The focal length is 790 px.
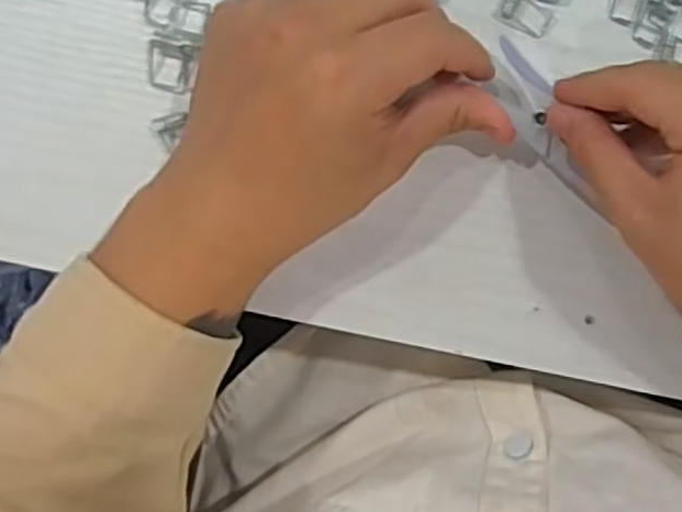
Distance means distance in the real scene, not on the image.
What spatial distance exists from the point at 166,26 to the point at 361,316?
0.507 ft

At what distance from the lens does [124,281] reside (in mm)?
346

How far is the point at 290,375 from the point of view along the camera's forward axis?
18.34 inches

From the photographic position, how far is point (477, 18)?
0.366 meters

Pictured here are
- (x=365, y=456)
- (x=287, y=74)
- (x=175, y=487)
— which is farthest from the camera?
(x=365, y=456)

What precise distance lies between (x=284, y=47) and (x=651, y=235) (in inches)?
6.01

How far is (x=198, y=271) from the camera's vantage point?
1.103 ft

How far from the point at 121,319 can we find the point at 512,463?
188 millimetres

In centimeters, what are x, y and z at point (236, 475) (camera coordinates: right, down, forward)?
(-5.6, 12.7, 47.9)

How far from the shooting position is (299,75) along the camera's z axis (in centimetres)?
30.0

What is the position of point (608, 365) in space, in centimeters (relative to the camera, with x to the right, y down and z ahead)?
(12.9, 5.3, 36.1)

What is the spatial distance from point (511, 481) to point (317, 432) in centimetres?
12.9

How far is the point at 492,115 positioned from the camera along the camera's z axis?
339 mm

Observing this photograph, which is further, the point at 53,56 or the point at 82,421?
the point at 53,56

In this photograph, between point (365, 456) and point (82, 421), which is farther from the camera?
point (365, 456)

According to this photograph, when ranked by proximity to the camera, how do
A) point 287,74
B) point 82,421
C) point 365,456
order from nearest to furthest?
point 287,74 → point 82,421 → point 365,456

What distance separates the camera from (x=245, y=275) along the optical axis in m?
0.343

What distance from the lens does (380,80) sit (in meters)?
0.304

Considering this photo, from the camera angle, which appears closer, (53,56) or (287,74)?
(287,74)

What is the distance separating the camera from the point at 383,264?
14.79 inches

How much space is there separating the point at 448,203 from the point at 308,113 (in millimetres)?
94

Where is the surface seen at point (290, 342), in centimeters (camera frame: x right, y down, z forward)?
(-2.5, 4.9, 46.6)

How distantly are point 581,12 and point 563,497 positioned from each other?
229 millimetres
